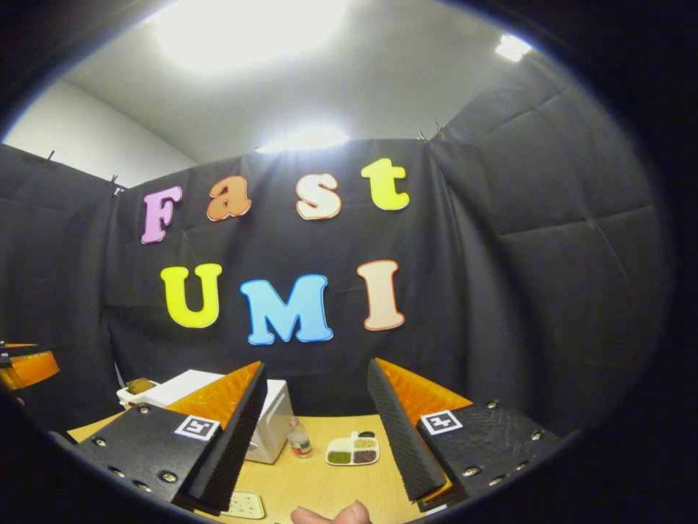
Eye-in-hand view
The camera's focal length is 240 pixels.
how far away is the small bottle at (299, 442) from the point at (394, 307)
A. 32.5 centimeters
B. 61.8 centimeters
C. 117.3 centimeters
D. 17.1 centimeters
B.
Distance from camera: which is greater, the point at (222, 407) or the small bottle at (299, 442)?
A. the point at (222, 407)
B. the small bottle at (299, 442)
B.
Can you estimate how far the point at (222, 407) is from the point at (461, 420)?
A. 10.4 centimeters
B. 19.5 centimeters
A.
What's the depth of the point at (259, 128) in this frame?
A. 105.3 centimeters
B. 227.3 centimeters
B.
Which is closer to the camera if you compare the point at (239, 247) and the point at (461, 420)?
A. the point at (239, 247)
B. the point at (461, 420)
B.
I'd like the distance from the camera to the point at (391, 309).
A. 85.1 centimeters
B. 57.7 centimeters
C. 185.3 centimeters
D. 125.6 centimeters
A.
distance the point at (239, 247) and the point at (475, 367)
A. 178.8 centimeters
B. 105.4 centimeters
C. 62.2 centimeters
B.
